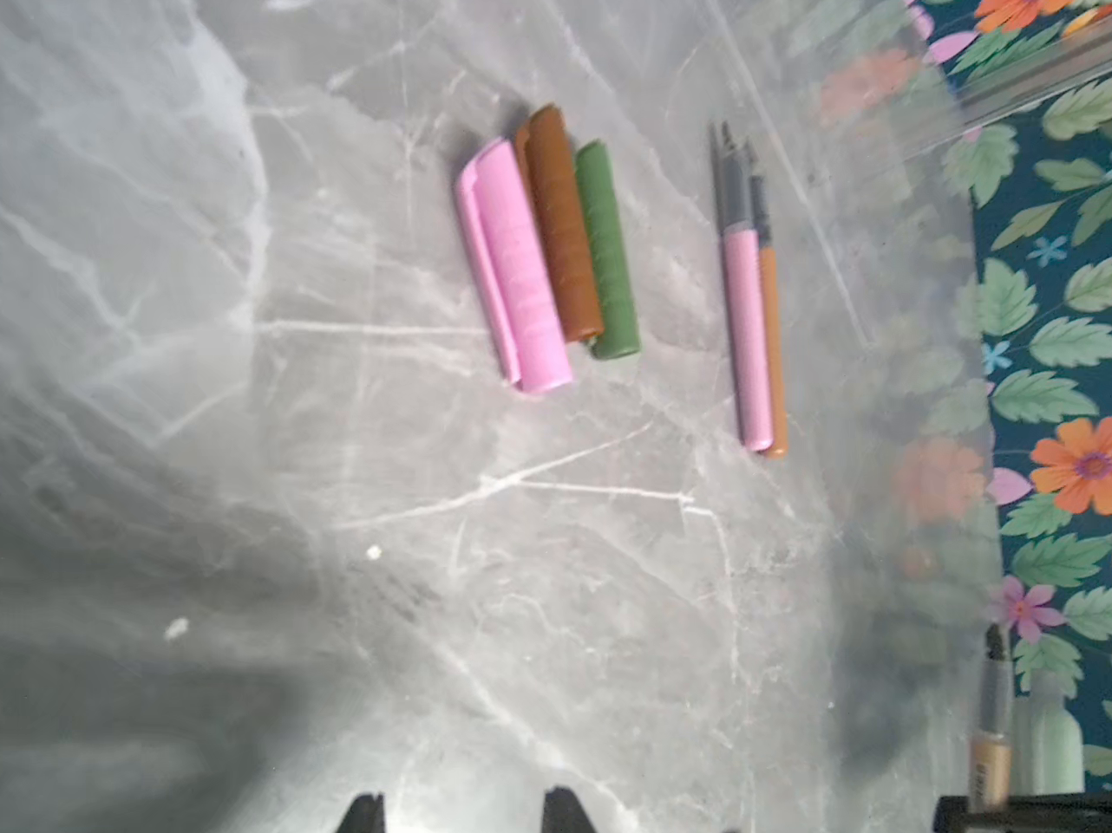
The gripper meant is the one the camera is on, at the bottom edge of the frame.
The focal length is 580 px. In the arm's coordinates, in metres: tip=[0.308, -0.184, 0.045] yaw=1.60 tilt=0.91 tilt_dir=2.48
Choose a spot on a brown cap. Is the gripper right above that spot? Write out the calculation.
Brown cap: at (561, 229)
Going straight down, the gripper lands at: (464, 830)
Error right in the picture ≈ 0.045 m
Error up in the picture ≈ 0.126 m
Picture right, in the arm's axes = (cos(yaw), sin(yaw)) = (cos(1.60), sin(1.60)) = (-0.029, 1.000)
Picture up, in the arm's axes = (-sin(yaw), cos(yaw)) = (-1.000, -0.029)
Move = error right · picture right + error up · picture up = 0.045 · (-0.029, 1.000) + 0.126 · (-1.000, -0.029) = (-0.127, 0.041) m
New position = tip + move = (0.308, -0.184) + (-0.127, 0.041) = (0.181, -0.143) m
Distance to move = √((-0.127)² + 0.041²) = 0.133 m
Lined up (within 0.02 m)? 0.133 ≥ 0.02, so no
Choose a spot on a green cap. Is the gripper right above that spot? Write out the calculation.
Green cap: at (608, 255)
Going straight down, the gripper lands at: (464, 830)
Error right in the picture ≈ 0.064 m
Error up in the picture ≈ 0.126 m
Picture right, in the arm's axes = (cos(yaw), sin(yaw)) = (cos(1.60), sin(1.60)) = (-0.029, 1.000)
Picture up, in the arm's axes = (-sin(yaw), cos(yaw)) = (-1.000, -0.029)
Move = error right · picture right + error up · picture up = 0.064 · (-0.029, 1.000) + 0.126 · (-1.000, -0.029) = (-0.128, 0.060) m
New position = tip + move = (0.308, -0.184) + (-0.128, 0.060) = (0.180, -0.124) m
Distance to move = √((-0.128)² + 0.060²) = 0.141 m
Lined up (within 0.02 m)? 0.141 ≥ 0.02, so no
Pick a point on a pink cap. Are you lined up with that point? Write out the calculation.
Pink cap: at (517, 264)
Going straight down, the gripper lands at: (464, 830)
Error right in the picture ≈ 0.029 m
Error up in the picture ≈ 0.111 m
Picture right, in the arm's axes = (cos(yaw), sin(yaw)) = (cos(1.60), sin(1.60)) = (-0.029, 1.000)
Picture up, in the arm's axes = (-sin(yaw), cos(yaw)) = (-1.000, -0.029)
Move = error right · picture right + error up · picture up = 0.029 · (-0.029, 1.000) + 0.111 · (-1.000, -0.029) = (-0.112, 0.026) m
New position = tip + move = (0.308, -0.184) + (-0.112, 0.026) = (0.196, -0.158) m
Distance to move = √((-0.112)² + 0.026²) = 0.115 m
Lined up (within 0.02 m)? 0.115 ≥ 0.02, so no
